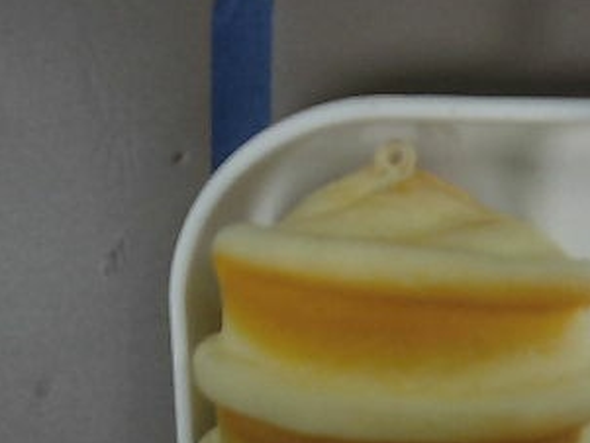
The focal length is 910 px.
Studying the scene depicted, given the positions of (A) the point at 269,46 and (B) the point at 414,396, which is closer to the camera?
(B) the point at 414,396

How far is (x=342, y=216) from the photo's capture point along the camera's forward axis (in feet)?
0.432

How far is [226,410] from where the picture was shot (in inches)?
5.21

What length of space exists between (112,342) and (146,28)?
0.056m

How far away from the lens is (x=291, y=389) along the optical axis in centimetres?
12.3

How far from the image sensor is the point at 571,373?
12.4 cm

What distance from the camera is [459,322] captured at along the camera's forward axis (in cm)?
11.9

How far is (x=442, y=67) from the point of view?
146 millimetres

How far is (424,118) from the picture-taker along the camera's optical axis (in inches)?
5.65

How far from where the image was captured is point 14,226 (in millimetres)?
161

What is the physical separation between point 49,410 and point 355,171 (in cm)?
7.5

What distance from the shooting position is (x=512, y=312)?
0.392 feet

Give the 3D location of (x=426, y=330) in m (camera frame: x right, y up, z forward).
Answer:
(0.017, -0.014, 0.119)

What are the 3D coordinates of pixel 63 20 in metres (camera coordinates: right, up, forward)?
(-0.037, 0.032, 0.150)

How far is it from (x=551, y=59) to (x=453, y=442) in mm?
63

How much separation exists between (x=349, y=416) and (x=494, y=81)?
0.060 metres

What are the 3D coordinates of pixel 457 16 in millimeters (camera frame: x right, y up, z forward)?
(26, 32, 144)

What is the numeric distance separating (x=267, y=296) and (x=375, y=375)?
0.018 m

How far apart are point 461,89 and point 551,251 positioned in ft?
0.107

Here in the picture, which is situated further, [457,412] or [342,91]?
[342,91]

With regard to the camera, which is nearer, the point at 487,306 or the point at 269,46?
the point at 487,306
